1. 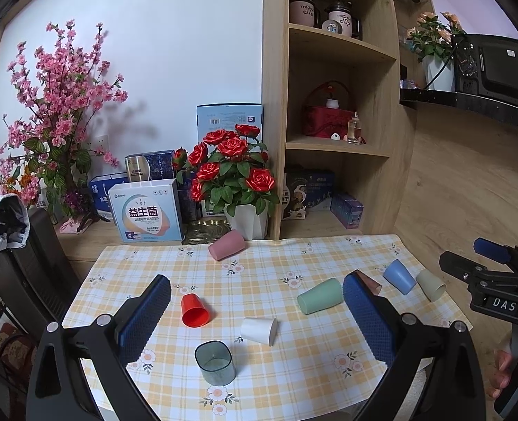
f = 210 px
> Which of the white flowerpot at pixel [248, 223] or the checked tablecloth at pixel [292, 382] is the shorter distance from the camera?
the checked tablecloth
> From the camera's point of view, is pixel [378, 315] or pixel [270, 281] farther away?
That would be pixel [270, 281].
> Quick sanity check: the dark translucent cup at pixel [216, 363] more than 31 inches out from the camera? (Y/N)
N
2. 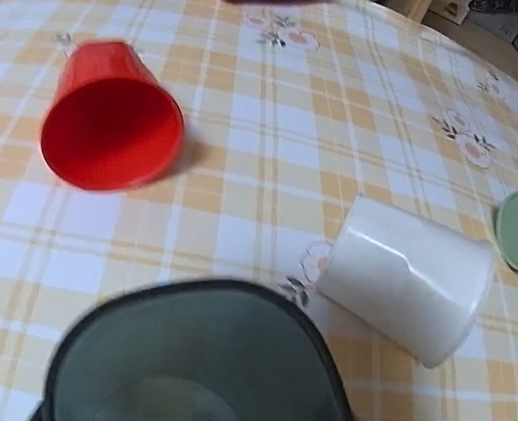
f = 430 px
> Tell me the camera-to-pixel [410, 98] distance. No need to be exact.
It's 14 inches away.
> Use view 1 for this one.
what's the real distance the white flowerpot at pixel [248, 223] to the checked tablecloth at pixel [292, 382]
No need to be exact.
Roughly 20 inches.
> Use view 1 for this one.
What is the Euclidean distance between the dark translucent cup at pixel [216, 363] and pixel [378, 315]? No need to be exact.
Just about 16 inches.
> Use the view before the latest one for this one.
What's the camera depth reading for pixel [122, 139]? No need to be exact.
Close to 33 inches.
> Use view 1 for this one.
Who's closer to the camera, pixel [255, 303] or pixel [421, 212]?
Pixel [255, 303] is closest.
